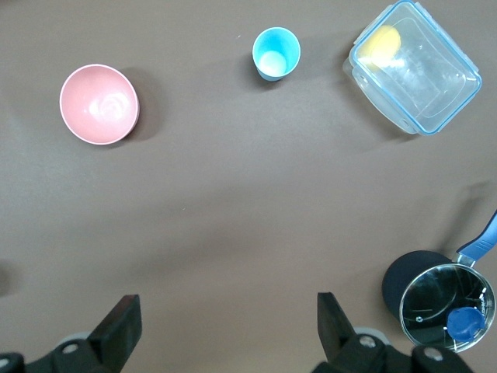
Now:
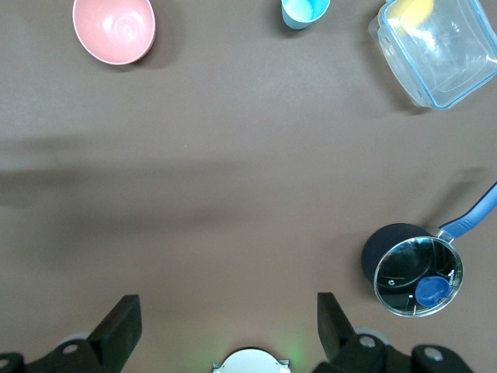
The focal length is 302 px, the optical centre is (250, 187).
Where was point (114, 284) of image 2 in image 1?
[131, 361]
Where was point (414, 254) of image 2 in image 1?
[437, 285]
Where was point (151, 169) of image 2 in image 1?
[153, 237]
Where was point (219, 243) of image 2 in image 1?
[232, 301]
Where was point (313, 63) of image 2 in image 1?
[295, 109]
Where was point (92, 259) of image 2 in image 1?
hidden
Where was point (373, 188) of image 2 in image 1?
[380, 220]
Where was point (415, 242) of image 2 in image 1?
[436, 271]
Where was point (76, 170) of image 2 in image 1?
[79, 250]
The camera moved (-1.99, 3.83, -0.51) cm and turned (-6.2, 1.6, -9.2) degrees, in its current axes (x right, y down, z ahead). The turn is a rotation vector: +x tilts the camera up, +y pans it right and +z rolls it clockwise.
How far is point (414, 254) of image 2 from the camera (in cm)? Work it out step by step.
In image 1: (437, 285)
Lens distortion: small
With the camera's turn undone = (437, 285) rotated by (6.2, -1.6, 9.2) degrees = (405, 275)
Parallax in y = 275 − 254 = 21 px
Pixels from centre = 275 − 187 = 88 px
Depth = (focal length × move down − pixels from centre × move ahead) / parallax = (302 × 3.83 − 88 × (-0.51)) / 21 = (1156.66 − (-44.88)) / 21 = 1201.54 / 21 = 57.2 cm
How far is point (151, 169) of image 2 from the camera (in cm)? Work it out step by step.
In image 1: (153, 237)
Lens distortion: small
With the camera's turn undone = (153, 237) rotated by (6.2, -1.6, 9.2) degrees = (140, 188)
Parallax in y = 188 − 169 = 19 px
Pixels from centre = 188 − 187 = 1 px
Depth = (focal length × move down − pixels from centre × move ahead) / parallax = (302 × 3.83 − 1 × (-0.51)) / 19 = (1156.66 − (-0.51)) / 19 = 1157.17 / 19 = 60.9 cm
